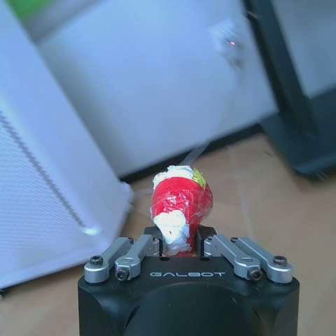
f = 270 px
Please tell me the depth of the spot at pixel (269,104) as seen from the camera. 104.0 cm
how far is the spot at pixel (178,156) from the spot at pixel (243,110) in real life 32.3 cm
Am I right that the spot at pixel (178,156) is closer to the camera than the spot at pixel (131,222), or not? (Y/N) N
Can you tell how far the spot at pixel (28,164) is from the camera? 65.5 cm
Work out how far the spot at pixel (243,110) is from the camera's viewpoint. 106.1 cm
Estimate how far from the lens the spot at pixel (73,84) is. 108.4 cm
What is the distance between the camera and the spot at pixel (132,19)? 95.6 cm
